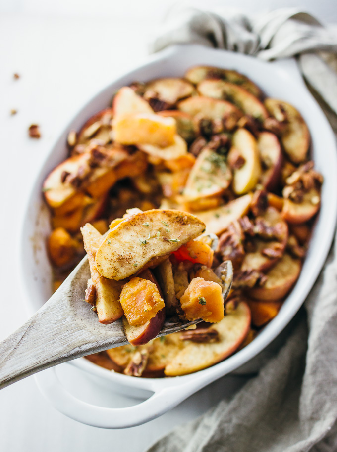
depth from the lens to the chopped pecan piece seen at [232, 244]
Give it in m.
0.405m, roughly.
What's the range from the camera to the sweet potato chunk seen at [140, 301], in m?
0.303m, roughly.
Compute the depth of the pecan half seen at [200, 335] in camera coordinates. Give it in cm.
Roughly 39.4cm.
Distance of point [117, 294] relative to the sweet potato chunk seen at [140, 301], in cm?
Just about 1.8cm.
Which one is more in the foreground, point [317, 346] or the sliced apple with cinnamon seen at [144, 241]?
The sliced apple with cinnamon seen at [144, 241] is nearer.
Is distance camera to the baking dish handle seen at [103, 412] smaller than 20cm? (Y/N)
N
